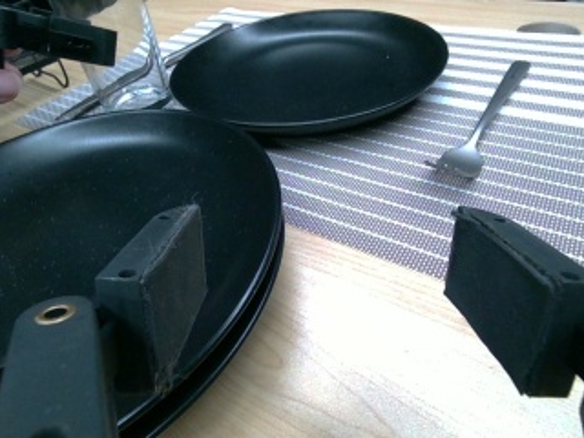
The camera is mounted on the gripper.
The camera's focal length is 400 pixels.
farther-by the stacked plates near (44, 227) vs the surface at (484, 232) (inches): 4.9
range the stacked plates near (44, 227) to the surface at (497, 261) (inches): 8.5
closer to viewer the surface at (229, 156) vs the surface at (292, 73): surface at (229, 156)
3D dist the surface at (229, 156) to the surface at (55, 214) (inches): 4.0
